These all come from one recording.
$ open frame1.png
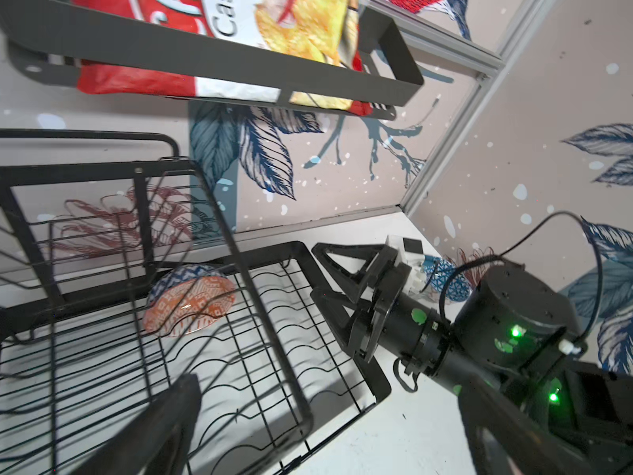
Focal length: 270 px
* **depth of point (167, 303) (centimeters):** 35
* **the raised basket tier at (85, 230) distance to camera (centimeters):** 44
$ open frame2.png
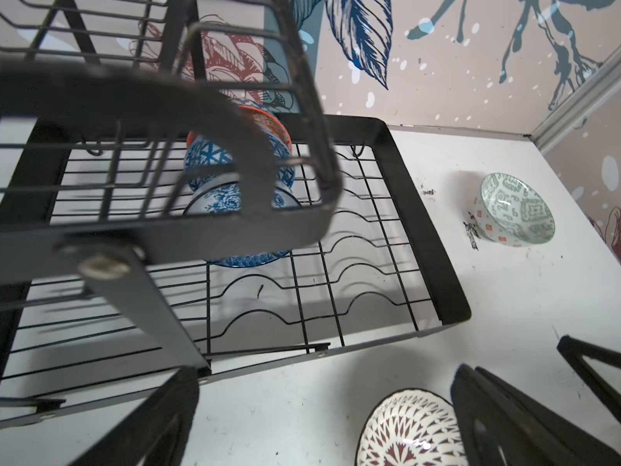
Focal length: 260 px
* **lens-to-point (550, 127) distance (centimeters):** 57
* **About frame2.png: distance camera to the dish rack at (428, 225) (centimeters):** 31
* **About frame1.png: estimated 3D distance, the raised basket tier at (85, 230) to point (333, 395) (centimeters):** 46
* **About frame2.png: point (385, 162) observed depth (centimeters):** 39
